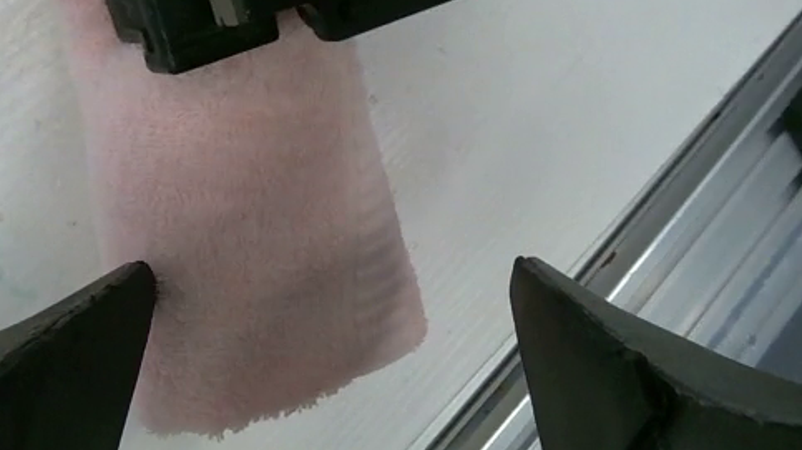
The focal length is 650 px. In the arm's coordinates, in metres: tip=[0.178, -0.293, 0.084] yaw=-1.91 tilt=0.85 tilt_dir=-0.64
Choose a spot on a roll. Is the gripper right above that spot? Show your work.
Roll: at (243, 191)
Spot straight below the gripper: (314, 256)
Offset right in the picture ~ -0.019 m
Offset up in the picture ~ 0.017 m
Picture right, in the arm's axes = (cos(yaw), sin(yaw)) = (cos(-1.91), sin(-1.91)) = (-0.333, -0.943)
Picture up, in the arm's axes = (-sin(yaw), cos(yaw)) = (0.943, -0.333)
Move = offset right * picture right + offset up * picture up = -0.019 * (-0.333, -0.943) + 0.017 * (0.943, -0.333) = (0.022, 0.012) m
New position = tip + move = (0.178, -0.293) + (0.022, 0.012) = (0.200, -0.281) m
Length of the move = sqrt(0.022**2 + 0.012**2) = 0.025 m
Lined up (within 0.02 m)? 0.025 >= 0.02, so no
